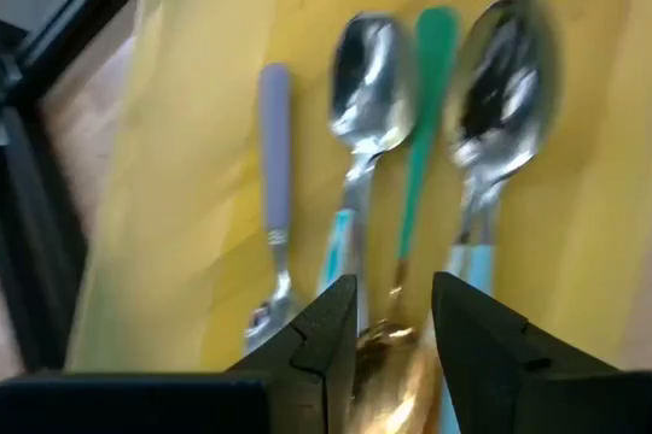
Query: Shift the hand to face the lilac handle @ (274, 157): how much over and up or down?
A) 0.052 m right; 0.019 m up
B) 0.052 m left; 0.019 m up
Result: B)
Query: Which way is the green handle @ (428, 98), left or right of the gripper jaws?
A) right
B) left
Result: A)
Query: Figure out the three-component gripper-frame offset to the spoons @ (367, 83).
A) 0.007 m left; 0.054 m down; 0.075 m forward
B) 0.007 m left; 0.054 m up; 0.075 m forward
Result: B)
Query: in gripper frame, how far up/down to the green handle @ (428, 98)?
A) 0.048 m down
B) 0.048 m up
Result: B)
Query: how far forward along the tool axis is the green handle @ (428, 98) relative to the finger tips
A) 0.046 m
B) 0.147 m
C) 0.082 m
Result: C)
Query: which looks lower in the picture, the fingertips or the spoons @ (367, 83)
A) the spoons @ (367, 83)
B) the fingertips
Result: B)
